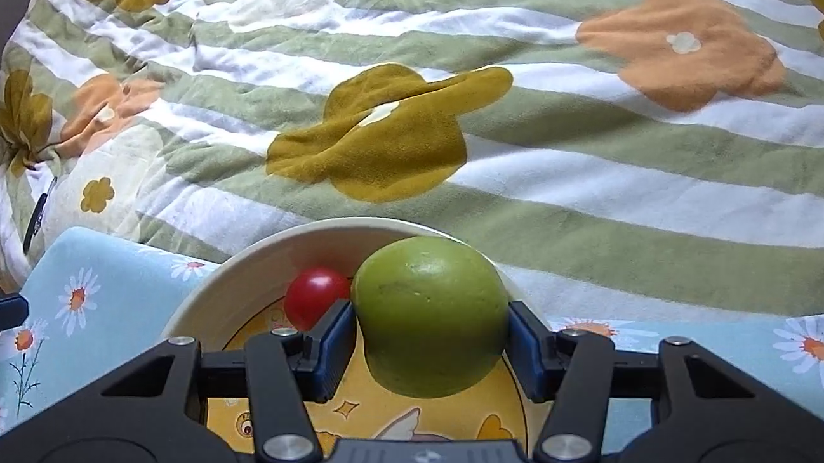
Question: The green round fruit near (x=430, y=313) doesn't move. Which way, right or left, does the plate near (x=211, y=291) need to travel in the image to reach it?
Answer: right

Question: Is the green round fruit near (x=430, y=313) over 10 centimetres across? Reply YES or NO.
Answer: NO

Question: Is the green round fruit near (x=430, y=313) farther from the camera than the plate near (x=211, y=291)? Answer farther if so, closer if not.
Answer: closer

